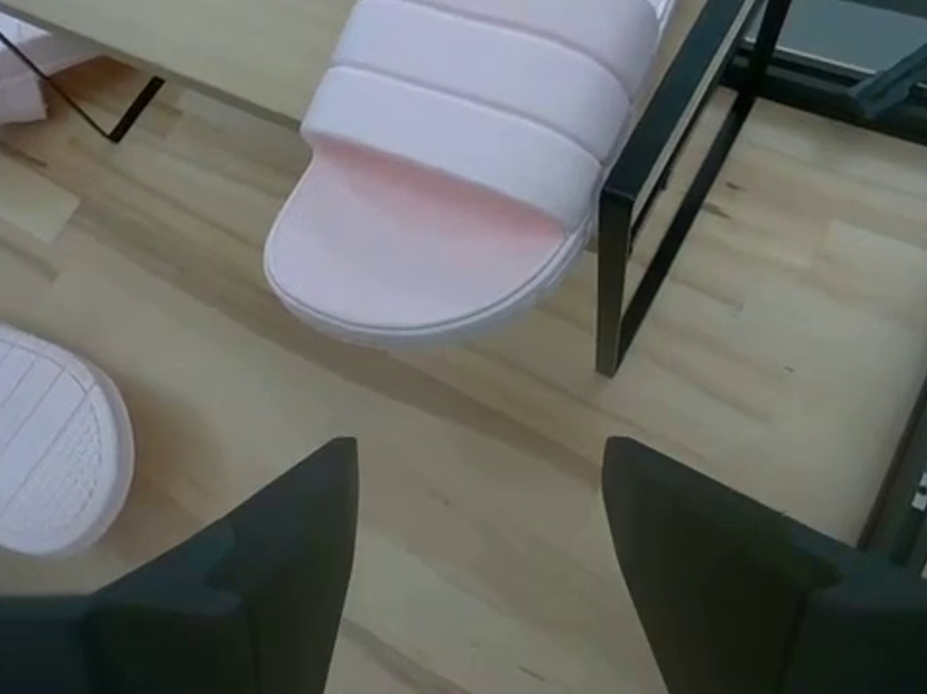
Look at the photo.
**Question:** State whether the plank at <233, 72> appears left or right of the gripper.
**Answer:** I'm going with left.

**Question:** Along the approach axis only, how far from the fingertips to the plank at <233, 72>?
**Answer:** Roughly 8.3in.

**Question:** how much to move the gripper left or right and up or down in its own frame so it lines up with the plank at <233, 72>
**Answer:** Move the gripper 3.9in to the left and 2.9in up.

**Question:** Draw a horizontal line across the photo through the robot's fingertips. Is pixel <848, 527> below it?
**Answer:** Yes.

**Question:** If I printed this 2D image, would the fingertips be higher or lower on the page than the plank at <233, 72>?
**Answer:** In the 2D image, the fingertips appear lower than the plank at <233, 72>.

